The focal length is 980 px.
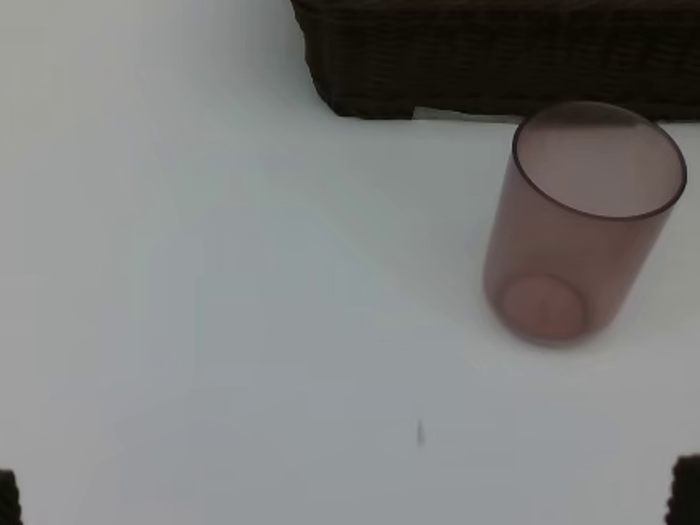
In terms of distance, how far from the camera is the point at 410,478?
40.2 centimetres

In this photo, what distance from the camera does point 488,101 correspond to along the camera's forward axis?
0.529m

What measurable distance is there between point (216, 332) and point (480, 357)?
11.9 cm

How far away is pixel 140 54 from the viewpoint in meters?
0.560

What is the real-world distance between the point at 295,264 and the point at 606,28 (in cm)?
18.8

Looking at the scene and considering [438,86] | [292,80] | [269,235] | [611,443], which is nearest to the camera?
[611,443]

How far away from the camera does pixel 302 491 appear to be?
39.4 centimetres

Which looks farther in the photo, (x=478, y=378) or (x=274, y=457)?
(x=478, y=378)

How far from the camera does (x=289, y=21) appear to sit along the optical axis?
0.590 meters

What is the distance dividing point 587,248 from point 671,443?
9.7 cm

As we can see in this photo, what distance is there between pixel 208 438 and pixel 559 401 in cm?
15.2

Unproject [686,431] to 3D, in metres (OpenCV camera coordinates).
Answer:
(0.143, 0.072, 0.427)

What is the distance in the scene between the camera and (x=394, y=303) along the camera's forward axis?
1.506 feet

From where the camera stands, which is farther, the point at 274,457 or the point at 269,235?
the point at 269,235

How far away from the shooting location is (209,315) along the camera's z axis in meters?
0.447

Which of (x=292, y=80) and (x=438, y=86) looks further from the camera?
(x=292, y=80)

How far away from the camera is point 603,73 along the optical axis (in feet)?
1.677

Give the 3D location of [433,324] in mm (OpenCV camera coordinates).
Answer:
(38, 29, 453)

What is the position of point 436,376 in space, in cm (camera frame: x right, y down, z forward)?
(3.8, 5.0, 43.5)

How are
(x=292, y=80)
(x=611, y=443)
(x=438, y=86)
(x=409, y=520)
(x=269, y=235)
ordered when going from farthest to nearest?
(x=292, y=80)
(x=438, y=86)
(x=269, y=235)
(x=611, y=443)
(x=409, y=520)

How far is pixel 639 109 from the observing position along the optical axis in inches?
21.26

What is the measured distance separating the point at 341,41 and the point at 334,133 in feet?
0.208

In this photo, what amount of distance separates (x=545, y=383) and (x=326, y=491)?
11.1cm
